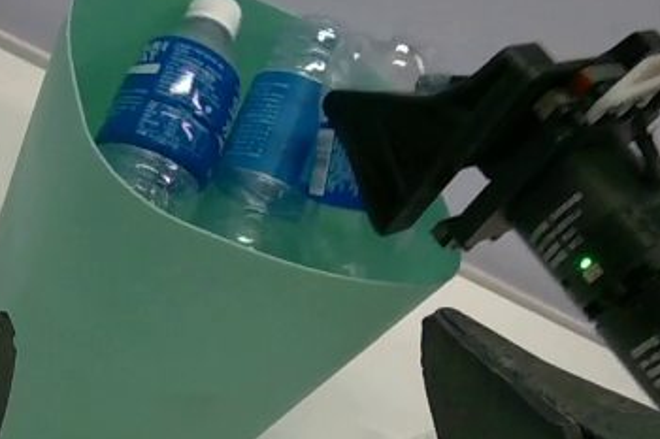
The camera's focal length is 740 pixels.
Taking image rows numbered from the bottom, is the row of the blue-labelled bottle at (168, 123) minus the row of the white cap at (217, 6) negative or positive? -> negative
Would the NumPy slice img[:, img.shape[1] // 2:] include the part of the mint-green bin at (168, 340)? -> no
